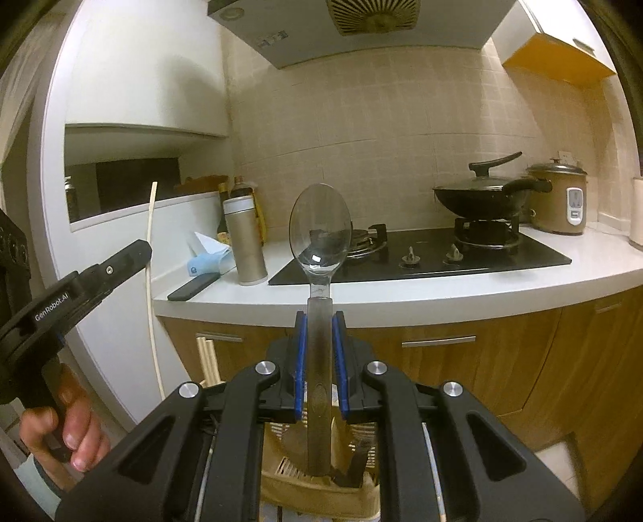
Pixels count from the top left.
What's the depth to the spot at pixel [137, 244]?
14.6 centimeters
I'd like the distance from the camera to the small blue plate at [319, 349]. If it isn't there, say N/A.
N/A
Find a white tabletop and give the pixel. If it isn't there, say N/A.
[402, 296]
